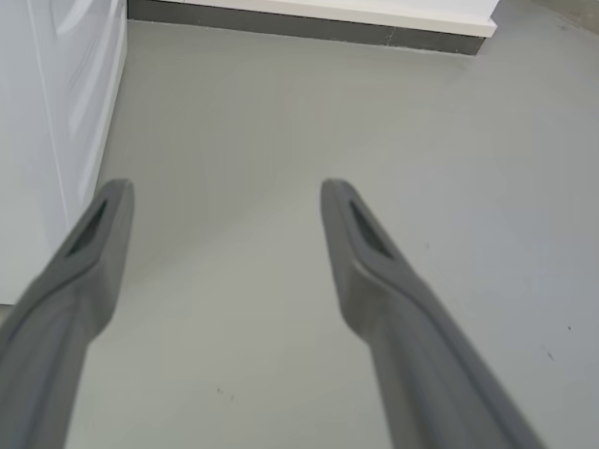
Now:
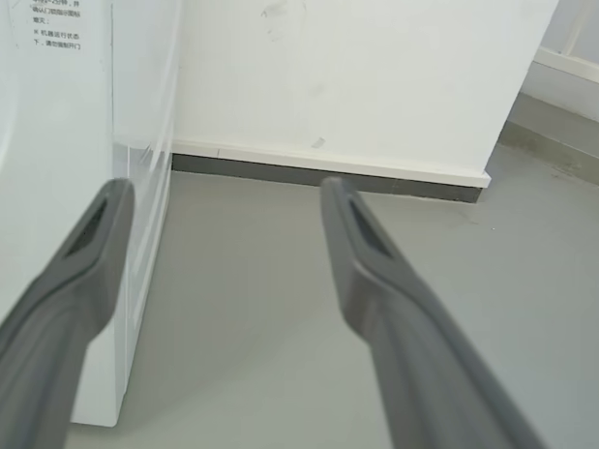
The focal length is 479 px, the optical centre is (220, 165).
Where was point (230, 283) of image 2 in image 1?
[198, 147]
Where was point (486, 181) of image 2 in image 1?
[491, 29]
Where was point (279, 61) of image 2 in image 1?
out of view
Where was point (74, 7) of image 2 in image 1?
out of view
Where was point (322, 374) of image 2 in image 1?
[300, 244]
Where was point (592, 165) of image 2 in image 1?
out of view
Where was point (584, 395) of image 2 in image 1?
[579, 260]
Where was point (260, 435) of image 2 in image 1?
[230, 311]
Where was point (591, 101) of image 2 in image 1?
out of view
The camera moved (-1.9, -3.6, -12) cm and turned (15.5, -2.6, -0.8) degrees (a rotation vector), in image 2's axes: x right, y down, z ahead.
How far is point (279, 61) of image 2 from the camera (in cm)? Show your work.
Match in image 1: out of view, so can't triangulate
Depth ≈ 94.3 cm
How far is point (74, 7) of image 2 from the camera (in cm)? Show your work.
Match in image 1: out of view, so can't triangulate
Depth ≈ 29.6 cm
